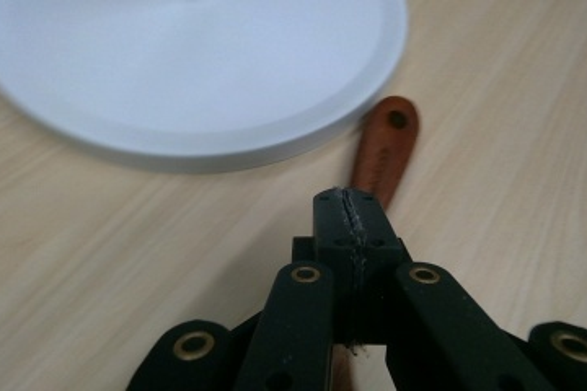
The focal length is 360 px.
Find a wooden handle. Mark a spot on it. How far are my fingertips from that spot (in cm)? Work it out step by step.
Where the fingertips would meet: pixel (341, 219), depth ≈ 11.4 cm
Wooden handle: pixel (392, 126), depth ≈ 15.3 cm
Forward = object depth − fingertip depth = 15.3 − 11.4 = 3.9 cm
Right of the fingertips ≈ 2.5 cm
Down from the fingertips ≈ -3.8 cm
Distance = √(forward² + right² + down²) = √(3.9² + 2.5² + (-3.8)²) = 6.0 cm
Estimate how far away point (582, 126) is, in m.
0.180
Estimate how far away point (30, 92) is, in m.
0.142
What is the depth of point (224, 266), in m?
0.131
